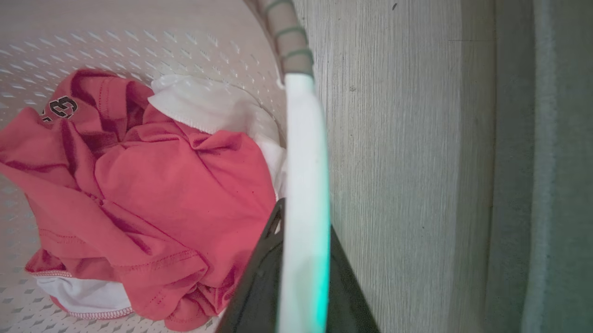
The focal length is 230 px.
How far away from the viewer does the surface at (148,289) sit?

0.149 m.

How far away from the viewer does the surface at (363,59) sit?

0.229 m.

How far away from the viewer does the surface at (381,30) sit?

0.228 m.

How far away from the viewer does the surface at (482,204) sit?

0.208 m.

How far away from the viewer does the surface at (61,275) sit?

0.172 m.

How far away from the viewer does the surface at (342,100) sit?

0.230 m.

